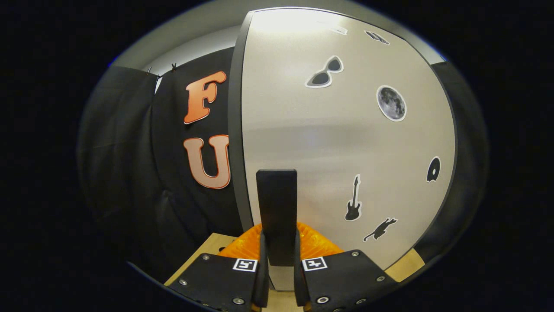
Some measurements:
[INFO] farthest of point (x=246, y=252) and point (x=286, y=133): point (x=286, y=133)
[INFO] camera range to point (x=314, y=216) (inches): 5.5
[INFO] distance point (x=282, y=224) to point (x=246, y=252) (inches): 1.5
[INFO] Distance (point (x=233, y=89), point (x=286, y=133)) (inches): 3.2
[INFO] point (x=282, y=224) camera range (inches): 3.9
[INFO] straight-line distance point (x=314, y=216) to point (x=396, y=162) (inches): 4.8
